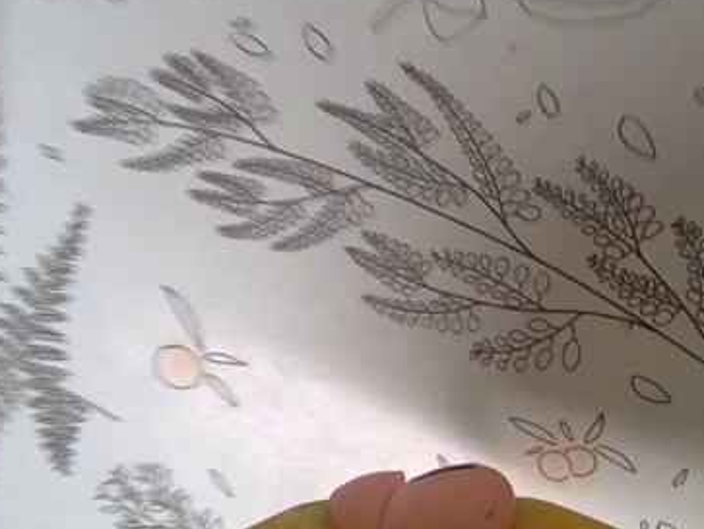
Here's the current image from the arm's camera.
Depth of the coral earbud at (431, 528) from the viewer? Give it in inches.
~3 inches
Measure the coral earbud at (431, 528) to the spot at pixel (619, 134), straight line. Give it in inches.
~2 inches
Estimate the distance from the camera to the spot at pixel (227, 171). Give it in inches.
~5 inches
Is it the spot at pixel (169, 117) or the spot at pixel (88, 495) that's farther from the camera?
the spot at pixel (88, 495)
